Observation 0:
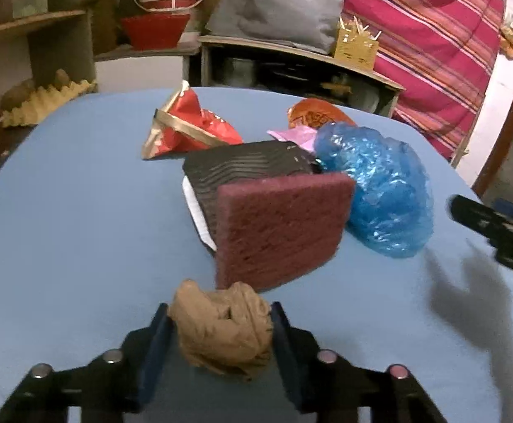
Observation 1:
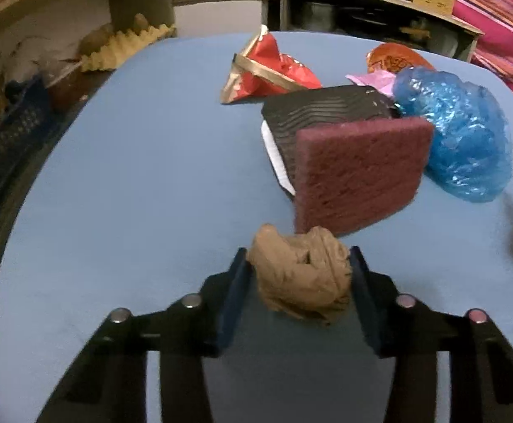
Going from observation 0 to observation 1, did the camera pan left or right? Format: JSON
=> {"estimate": "left"}
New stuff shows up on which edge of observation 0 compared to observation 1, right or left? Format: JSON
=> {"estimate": "right"}
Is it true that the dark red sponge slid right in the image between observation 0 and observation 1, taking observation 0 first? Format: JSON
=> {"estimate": "yes"}
